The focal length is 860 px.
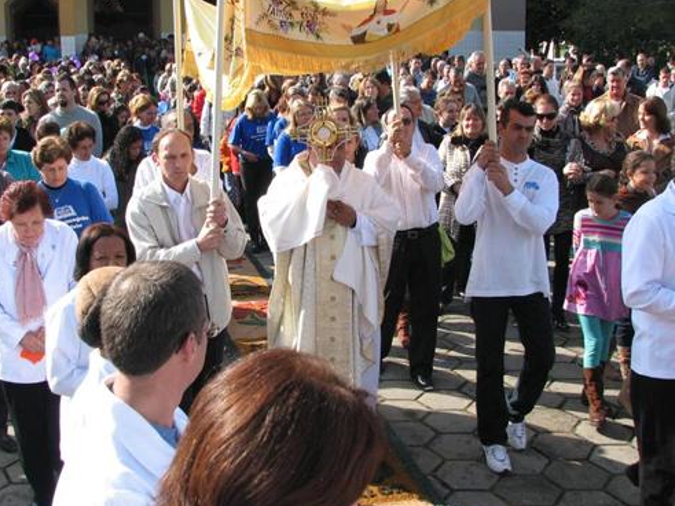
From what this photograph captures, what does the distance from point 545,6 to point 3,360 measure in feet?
115

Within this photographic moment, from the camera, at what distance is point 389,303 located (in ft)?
19.9

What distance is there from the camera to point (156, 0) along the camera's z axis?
3251 cm

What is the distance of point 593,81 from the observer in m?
12.6

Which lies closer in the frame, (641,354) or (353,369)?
(641,354)

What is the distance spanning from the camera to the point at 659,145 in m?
6.54

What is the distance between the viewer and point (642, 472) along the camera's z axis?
3970 millimetres

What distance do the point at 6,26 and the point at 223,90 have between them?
30027mm

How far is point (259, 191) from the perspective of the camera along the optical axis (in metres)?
9.69

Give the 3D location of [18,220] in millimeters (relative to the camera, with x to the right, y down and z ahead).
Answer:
(-1516, -153, 4047)

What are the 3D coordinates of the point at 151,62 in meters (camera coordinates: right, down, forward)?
(-5.09, -5.22, 23.42)

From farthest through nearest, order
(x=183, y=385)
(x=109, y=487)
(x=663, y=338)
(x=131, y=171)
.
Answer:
1. (x=131, y=171)
2. (x=663, y=338)
3. (x=183, y=385)
4. (x=109, y=487)

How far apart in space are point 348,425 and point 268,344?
3892 mm

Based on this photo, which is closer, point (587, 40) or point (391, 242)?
point (391, 242)

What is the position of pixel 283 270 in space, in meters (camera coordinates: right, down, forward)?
(-0.31, 0.10, 4.92)

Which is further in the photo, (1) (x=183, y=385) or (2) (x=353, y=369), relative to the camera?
(2) (x=353, y=369)

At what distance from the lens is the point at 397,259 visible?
5986 millimetres

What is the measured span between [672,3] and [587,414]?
2407cm

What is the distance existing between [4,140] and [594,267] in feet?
14.4

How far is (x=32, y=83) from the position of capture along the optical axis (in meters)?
12.3

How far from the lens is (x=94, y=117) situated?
858 centimetres

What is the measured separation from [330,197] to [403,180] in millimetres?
1261

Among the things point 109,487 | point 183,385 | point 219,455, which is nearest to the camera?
point 219,455
